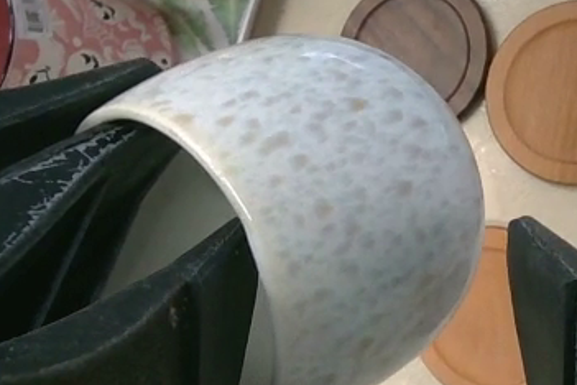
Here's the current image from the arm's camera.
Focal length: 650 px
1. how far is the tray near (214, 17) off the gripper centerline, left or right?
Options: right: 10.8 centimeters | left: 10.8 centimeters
left: 10.8 centimeters
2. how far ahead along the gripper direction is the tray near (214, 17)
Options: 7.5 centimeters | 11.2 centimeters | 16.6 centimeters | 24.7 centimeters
24.7 centimeters
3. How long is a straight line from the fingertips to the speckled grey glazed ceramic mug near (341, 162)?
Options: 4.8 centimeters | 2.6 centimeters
2.6 centimeters
